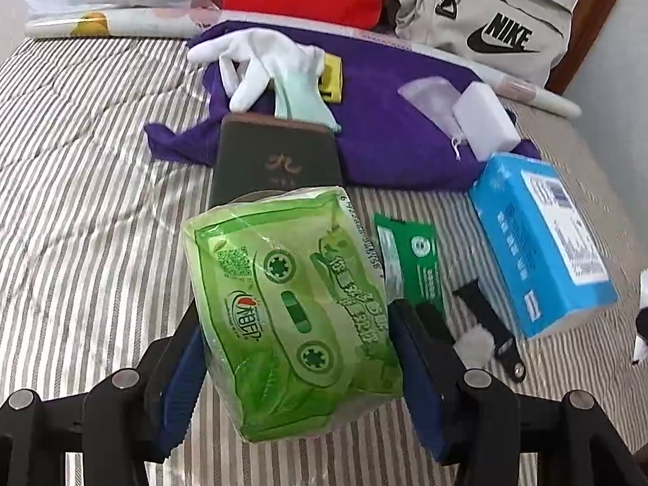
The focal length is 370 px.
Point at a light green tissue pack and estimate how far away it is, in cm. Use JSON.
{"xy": [288, 284], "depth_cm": 10.4}
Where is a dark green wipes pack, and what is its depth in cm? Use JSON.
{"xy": [409, 245], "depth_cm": 27.8}
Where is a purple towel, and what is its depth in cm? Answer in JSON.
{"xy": [372, 130], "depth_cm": 35.9}
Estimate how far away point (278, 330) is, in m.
0.098
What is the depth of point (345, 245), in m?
0.113
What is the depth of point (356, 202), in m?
0.302
